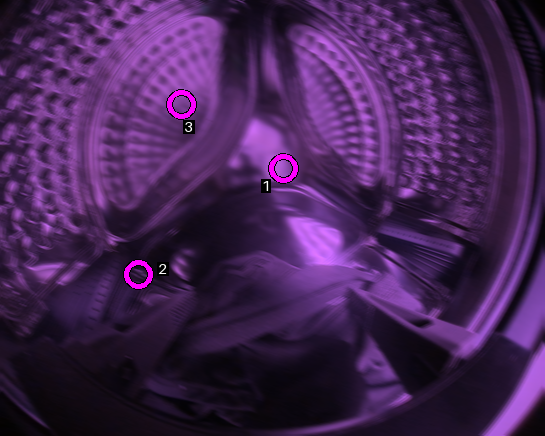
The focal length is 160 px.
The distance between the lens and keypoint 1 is 18 cm.
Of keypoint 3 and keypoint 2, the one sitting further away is keypoint 2.
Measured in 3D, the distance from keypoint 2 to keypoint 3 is 23 cm.
